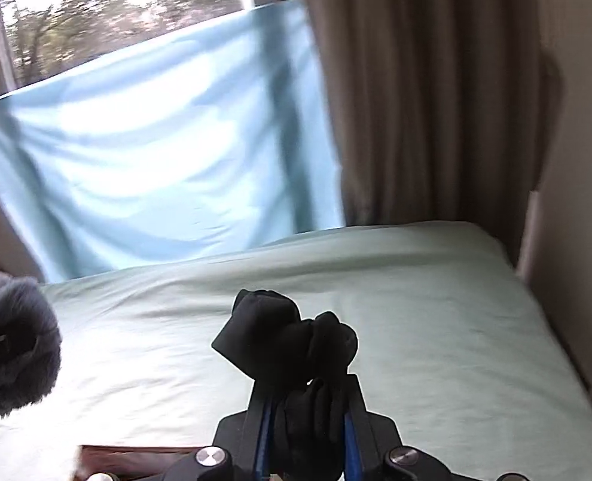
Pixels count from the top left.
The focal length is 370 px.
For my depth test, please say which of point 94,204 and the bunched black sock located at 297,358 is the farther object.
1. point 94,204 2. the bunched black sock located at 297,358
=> 1. point 94,204
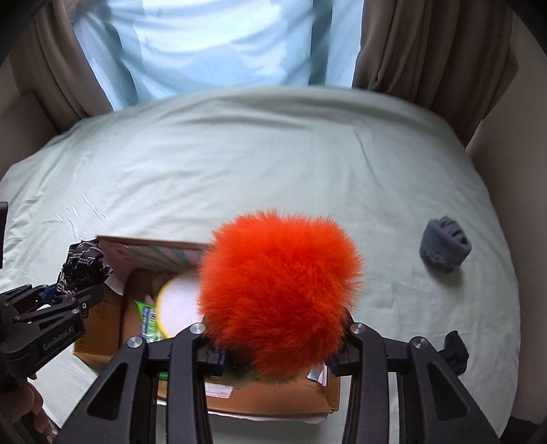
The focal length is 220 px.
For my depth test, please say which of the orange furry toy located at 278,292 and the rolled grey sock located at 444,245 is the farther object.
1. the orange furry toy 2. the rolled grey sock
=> 2. the rolled grey sock
